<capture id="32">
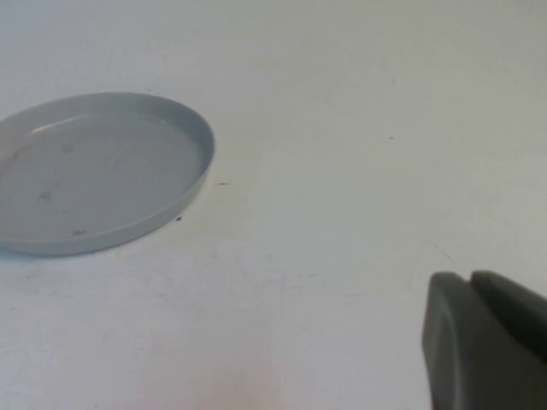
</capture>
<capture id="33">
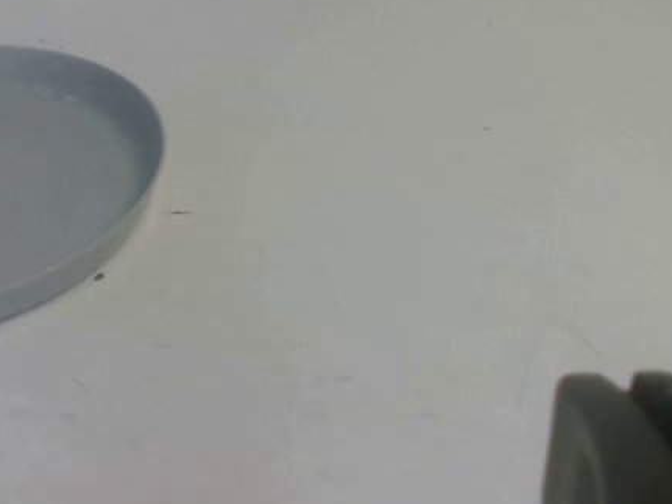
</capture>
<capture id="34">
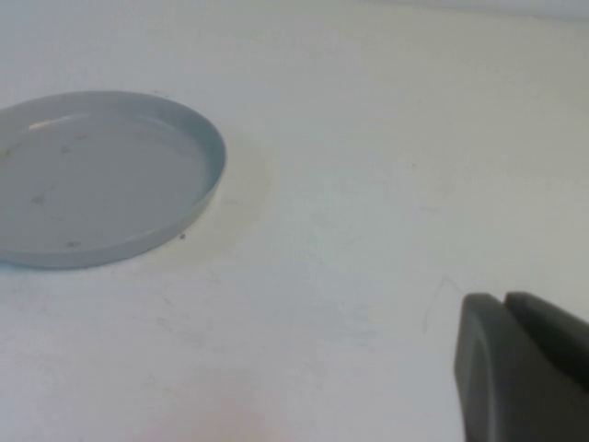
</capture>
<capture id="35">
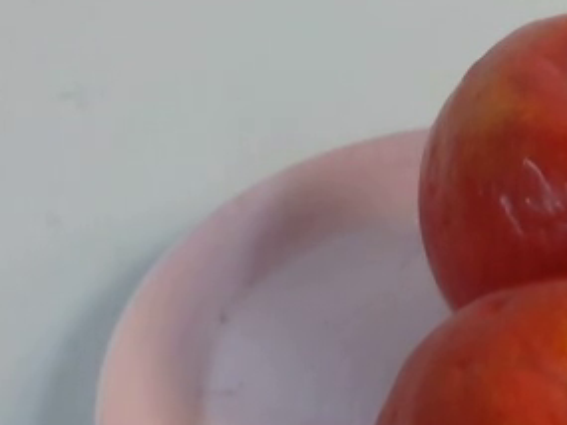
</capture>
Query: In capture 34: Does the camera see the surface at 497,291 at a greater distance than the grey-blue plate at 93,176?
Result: no
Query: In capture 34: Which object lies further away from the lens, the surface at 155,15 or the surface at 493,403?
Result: the surface at 155,15
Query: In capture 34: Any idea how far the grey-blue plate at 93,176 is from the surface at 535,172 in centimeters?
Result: Around 31.7 centimeters.
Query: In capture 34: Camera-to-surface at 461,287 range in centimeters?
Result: Depth: 32.1 centimeters.
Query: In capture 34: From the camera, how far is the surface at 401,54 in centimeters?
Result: 57.2 centimeters, roughly.
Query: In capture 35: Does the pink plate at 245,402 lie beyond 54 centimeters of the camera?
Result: no
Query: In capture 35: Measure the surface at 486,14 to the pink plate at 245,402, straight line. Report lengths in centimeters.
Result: 18.5 centimeters or so.
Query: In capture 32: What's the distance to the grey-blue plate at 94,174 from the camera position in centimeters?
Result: Roughly 38.5 centimeters from the viewpoint.
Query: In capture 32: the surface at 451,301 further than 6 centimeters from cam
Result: yes
